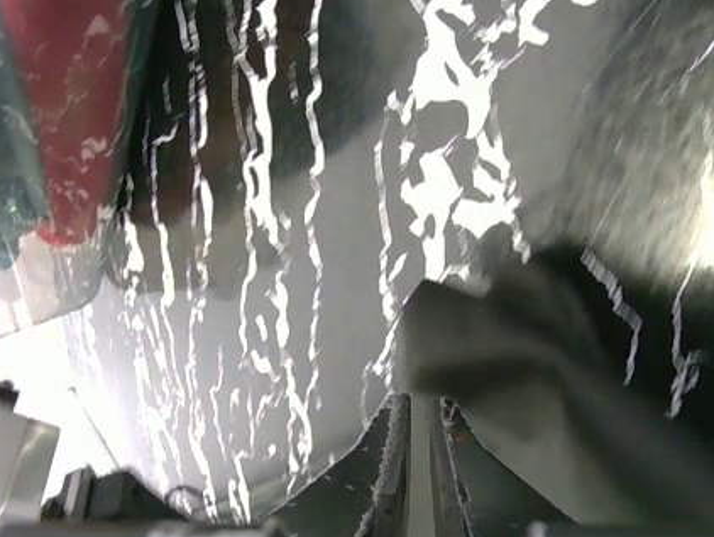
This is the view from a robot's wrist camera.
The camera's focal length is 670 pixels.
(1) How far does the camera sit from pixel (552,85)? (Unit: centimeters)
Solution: Depth: 14.8 centimeters.
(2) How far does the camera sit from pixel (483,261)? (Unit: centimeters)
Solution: Depth: 17.8 centimeters.
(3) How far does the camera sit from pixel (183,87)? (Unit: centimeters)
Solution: Depth: 31.2 centimeters.
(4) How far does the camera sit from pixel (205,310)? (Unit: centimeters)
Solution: Depth: 35.7 centimeters.
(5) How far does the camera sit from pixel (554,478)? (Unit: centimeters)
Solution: Depth: 16.0 centimeters.
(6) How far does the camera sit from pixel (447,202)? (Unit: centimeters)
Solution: Depth: 18.5 centimeters.
